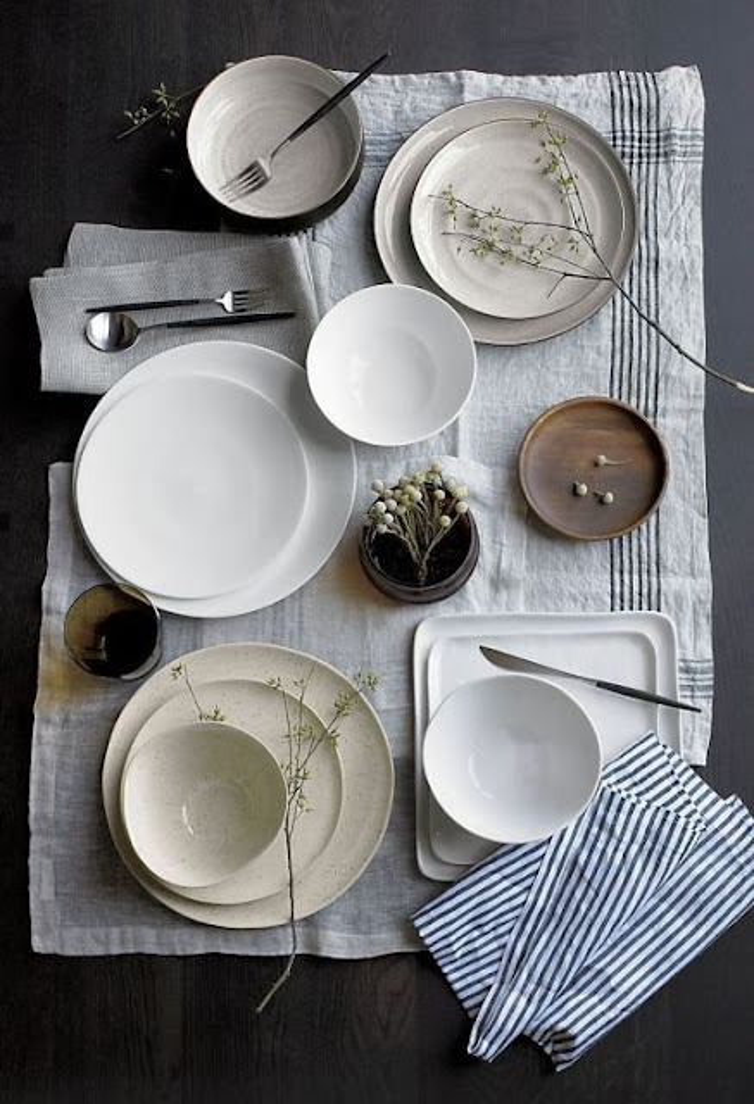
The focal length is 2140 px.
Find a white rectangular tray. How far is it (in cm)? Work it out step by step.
Pixel: (549, 646)
Opposite edges: (418, 770), (663, 614)
Apparent size = sqrt((663 - 418)^2 + (770 - 614)^2) = 290 px
Physical size ≈ 27.3 cm
Distance = focal length * physical size / apparent size = 2140 * 27.3 / 290 = 201.5 cm
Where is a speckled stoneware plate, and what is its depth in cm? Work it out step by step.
Pixel: (354, 775)
Opposite edges: (157, 671), (364, 868)
Apparent size = sqrt((364 - 157)^2 + (868 - 671)^2) = 286 px
Physical size ≈ 26.4 cm
Distance = focal length * physical size / apparent size = 2140 * 26.4 / 286 = 197.5 cm
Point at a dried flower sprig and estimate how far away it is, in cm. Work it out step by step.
Pixel: (295, 770)
Opposite edges: (261, 1011), (299, 680)
Apparent size = sqrt((299 - 261)^2 + (1011 - 680)^2) = 333 px
Physical size ≈ 30.8 cm
Distance = focal length * physical size / apparent size = 2140 * 30.8 / 333 = 197.9 cm
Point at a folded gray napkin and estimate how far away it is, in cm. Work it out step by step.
Pixel: (169, 278)
Opposite edges: (38, 316), (325, 271)
Apparent size = sqrt((325 - 38)^2 + (316 - 271)^2) = 291 px
Physical size ≈ 27.9 cm
Distance = focal length * physical size / apparent size = 2140 * 27.9 / 291 = 205.2 cm
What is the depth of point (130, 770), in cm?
195.0
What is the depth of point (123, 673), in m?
1.979
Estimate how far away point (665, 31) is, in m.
2.140
